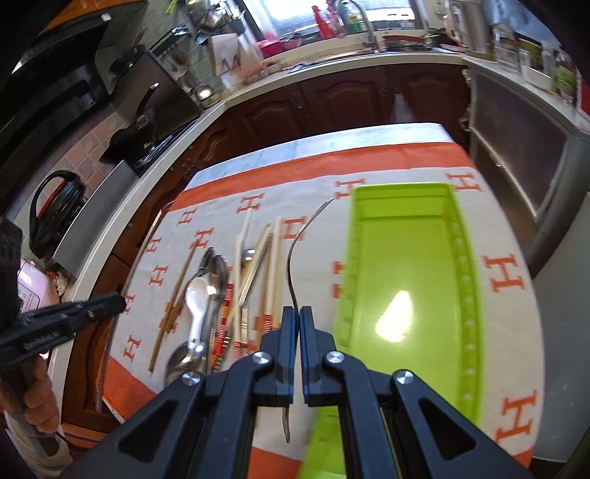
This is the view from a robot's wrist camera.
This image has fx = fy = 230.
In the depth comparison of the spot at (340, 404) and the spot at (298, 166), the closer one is the spot at (340, 404).
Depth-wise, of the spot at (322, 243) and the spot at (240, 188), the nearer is the spot at (322, 243).
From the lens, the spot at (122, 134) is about 545 mm away.
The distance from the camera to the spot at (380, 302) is 204 mm.
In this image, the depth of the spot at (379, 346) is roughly 180 mm.
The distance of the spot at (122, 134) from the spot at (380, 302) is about 919 mm.
